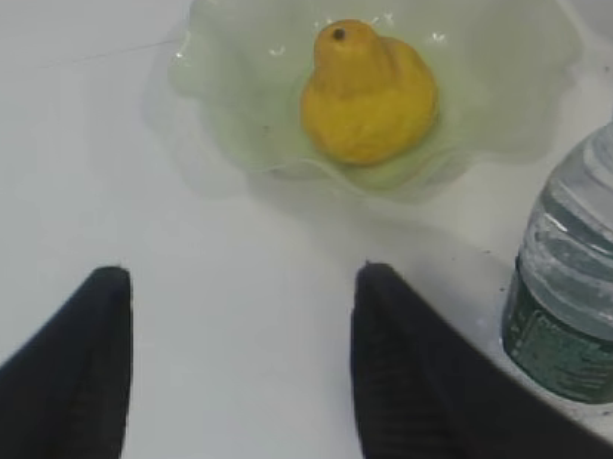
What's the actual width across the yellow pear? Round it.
7 centimeters.
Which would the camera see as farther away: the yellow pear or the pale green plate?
The pale green plate.
